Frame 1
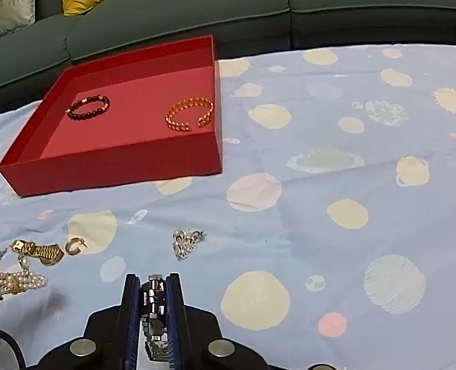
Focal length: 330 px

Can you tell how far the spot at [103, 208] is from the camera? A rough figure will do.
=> 30 centimetres
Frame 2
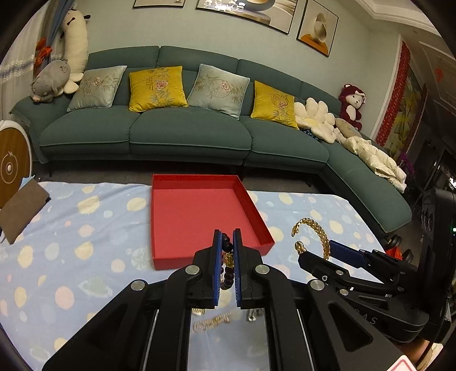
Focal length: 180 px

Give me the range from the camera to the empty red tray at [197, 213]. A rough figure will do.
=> 43 centimetres
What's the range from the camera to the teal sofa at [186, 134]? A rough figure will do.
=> 90 centimetres
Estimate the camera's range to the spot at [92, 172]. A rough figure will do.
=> 97 centimetres
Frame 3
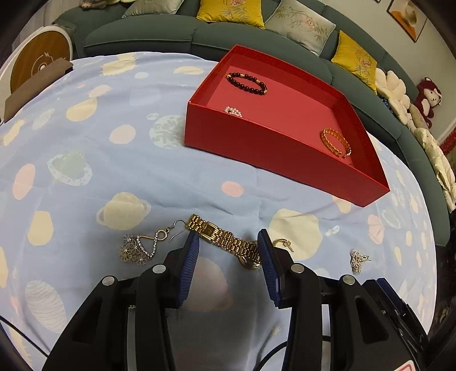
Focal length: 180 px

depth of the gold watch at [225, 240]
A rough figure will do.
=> 13 centimetres
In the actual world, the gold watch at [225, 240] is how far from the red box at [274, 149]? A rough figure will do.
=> 8 centimetres
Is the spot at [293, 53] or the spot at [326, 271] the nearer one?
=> the spot at [326, 271]
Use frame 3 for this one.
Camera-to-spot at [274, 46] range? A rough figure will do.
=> 60 centimetres
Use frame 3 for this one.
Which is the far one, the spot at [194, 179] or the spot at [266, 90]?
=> the spot at [266, 90]
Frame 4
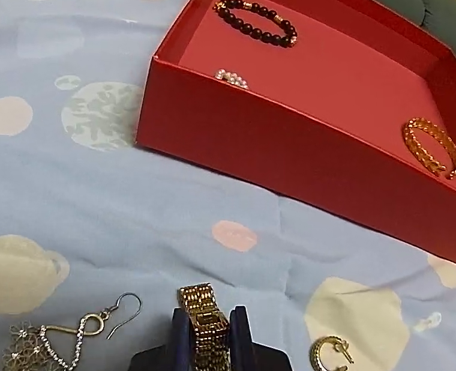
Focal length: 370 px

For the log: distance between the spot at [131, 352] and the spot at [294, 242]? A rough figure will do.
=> 9 centimetres
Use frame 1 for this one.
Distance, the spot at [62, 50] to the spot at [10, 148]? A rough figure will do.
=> 76 centimetres
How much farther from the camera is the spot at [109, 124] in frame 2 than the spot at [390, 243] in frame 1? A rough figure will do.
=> 54 centimetres
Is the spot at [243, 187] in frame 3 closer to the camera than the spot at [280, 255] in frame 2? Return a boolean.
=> true
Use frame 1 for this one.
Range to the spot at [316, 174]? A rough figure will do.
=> 30 centimetres
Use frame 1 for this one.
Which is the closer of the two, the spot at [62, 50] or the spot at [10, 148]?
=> the spot at [10, 148]
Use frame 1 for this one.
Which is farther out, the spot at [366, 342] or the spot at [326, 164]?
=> the spot at [326, 164]
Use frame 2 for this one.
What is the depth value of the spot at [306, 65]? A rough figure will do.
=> 142 centimetres
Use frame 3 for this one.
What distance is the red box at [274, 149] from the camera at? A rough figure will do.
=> 14 centimetres
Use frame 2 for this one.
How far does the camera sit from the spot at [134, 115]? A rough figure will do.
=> 91 centimetres
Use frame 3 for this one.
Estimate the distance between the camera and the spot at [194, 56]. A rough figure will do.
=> 27 centimetres
